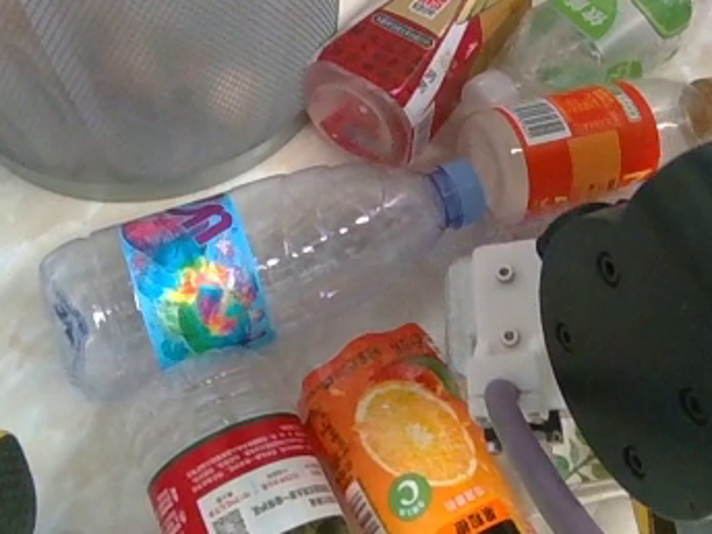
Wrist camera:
Input: Suppose a haze effect is added that grows stronger toward the bottom of the picture; which of the brown-tea bottle at [410, 50] or the blue-cap bottle at [243, 278] looks hazier?
Output: The blue-cap bottle
Input: Is it wrong to say that the orange-juice bottle at [423, 506] sits left of the orange-label bottle at [576, 143] from the camera's point of view?
Output: No
Input: If the orange-label bottle at [576, 143] had been mistakenly moved to exactly where the orange-juice bottle at [423, 506] is, which way would it need to go back in the image, left or right?
Output: Right
Input: If you read the photo like a line of Hebrew text, does the green-label bottle at [615, 19] come after or before the middle?
Output: Before
Input: If a box is put right beside the green-label bottle at [615, 19] on its left-hand side in the picture, is it horizontally closer to the blue-cap bottle at [243, 278] than the green-label bottle at [615, 19] is?
Output: Yes
Input: Moving the blue-cap bottle at [243, 278] only sideways to close the gap with the brown-tea bottle at [410, 50], does it go right or left?
Output: Right
